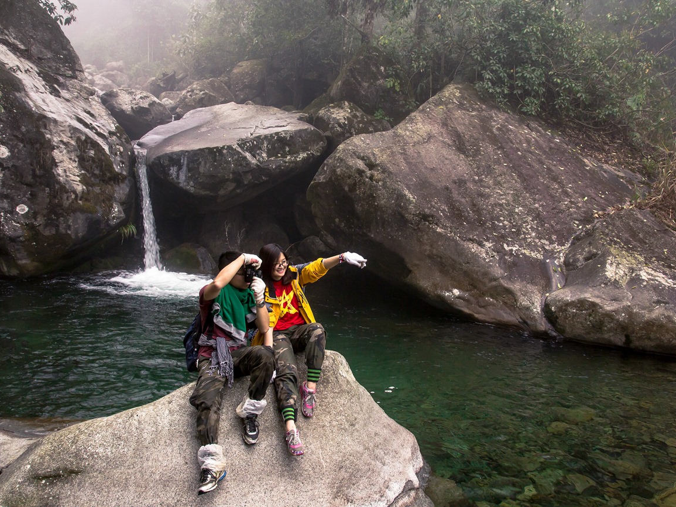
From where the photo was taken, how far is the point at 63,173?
9.97 meters

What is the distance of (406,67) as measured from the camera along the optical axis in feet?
46.3

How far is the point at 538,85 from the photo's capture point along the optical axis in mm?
11784

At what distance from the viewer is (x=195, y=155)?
38.2 feet

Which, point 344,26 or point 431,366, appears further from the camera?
point 344,26

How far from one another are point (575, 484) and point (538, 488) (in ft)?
1.02

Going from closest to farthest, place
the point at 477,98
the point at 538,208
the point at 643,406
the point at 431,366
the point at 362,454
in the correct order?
the point at 362,454 → the point at 643,406 → the point at 431,366 → the point at 538,208 → the point at 477,98

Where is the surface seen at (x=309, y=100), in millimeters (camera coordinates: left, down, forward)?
(1073, -5703, 18923)

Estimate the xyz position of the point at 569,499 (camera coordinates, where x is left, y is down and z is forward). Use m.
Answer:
(-1.66, 1.76, 3.62)

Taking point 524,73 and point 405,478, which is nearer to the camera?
point 405,478

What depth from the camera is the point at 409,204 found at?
897cm

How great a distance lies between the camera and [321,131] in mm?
12852

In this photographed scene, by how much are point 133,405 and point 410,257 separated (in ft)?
17.0

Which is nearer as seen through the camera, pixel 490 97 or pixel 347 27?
pixel 490 97

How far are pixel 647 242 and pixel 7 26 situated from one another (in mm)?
14073

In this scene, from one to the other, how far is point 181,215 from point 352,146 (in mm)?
6086

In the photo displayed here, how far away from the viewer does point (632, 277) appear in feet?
24.9

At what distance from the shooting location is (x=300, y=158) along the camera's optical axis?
40.1 ft

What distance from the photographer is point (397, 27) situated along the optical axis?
1475cm

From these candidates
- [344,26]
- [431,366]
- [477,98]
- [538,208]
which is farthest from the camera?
[344,26]

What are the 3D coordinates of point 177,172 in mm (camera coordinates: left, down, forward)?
(3726, -1877, 11715)

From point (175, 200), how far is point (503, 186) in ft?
26.4

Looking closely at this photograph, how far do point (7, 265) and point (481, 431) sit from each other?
9.13 m
